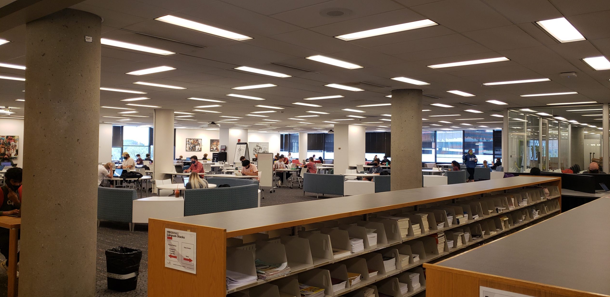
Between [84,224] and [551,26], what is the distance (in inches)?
208

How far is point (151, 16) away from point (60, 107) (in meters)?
1.29

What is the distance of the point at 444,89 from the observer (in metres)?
9.20

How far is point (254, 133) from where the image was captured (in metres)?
30.7

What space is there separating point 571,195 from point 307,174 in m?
7.30

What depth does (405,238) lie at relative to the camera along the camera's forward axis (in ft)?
12.8

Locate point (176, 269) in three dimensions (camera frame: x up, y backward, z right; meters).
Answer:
(-0.73, -2.50, -0.78)

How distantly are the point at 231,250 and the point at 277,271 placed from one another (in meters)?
0.32

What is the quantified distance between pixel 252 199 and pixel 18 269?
4.27 meters

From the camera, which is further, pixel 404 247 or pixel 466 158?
pixel 466 158

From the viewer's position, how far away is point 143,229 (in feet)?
25.4

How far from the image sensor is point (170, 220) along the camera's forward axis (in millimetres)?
2614

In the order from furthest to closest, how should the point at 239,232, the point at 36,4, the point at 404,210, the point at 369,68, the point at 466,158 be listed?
the point at 466,158
the point at 369,68
the point at 404,210
the point at 36,4
the point at 239,232

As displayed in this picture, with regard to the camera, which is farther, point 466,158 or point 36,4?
point 466,158

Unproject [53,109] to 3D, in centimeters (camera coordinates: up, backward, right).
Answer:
(35, -379, -229)

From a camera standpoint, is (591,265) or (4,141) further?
(4,141)

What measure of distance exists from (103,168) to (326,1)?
9834 mm

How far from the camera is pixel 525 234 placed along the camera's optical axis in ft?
7.70

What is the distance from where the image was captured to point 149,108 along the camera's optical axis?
14.2 metres

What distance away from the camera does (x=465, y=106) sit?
12696 millimetres

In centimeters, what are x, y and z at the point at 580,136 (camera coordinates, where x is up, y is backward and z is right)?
(37, -1329, 879)

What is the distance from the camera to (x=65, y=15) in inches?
154

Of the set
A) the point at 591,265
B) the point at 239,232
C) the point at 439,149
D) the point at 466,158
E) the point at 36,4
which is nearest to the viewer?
the point at 591,265
